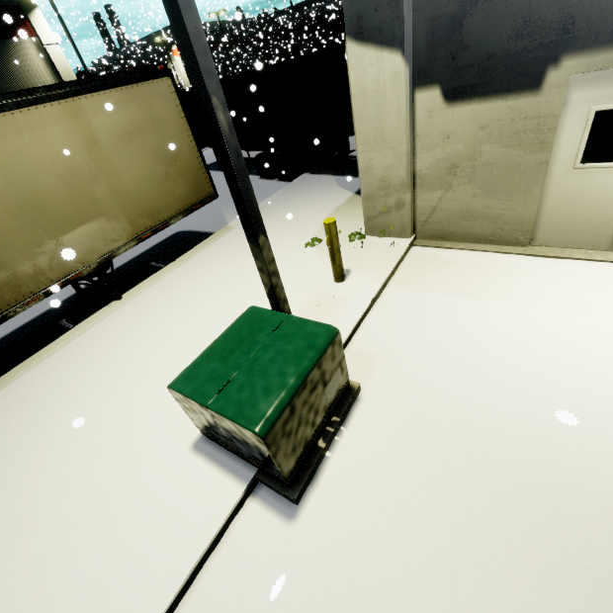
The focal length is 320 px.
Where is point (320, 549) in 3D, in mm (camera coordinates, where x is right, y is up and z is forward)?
(129, -2144, 2784)

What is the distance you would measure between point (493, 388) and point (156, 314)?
18.8 ft

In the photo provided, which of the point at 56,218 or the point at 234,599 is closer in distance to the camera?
the point at 234,599

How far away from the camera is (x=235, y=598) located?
265 centimetres

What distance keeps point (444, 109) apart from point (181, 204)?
227 inches

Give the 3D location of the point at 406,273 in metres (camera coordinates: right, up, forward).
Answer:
(1.83, 0.61, 5.76)

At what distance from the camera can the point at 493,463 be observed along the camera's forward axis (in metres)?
3.04

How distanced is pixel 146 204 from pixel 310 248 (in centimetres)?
366

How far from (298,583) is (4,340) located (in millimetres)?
8330

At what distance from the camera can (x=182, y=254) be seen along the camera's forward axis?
8.92 m

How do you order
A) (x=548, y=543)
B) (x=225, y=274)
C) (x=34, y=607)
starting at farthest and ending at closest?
1. (x=225, y=274)
2. (x=34, y=607)
3. (x=548, y=543)

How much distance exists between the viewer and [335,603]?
2489mm

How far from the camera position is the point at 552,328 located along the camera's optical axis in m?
4.12

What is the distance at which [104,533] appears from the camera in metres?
3.14

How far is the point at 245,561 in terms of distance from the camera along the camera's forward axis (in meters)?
2.84

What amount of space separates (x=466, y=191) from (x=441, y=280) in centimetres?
164

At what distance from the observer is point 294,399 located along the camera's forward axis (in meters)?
2.83

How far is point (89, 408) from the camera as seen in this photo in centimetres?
456

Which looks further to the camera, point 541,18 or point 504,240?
point 504,240

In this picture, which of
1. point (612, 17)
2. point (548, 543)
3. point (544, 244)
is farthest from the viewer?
point (544, 244)

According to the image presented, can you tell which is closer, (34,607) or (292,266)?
(34,607)

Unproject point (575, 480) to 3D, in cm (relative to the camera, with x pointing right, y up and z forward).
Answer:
(240, -154, 279)

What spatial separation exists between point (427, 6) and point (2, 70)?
26.9 meters
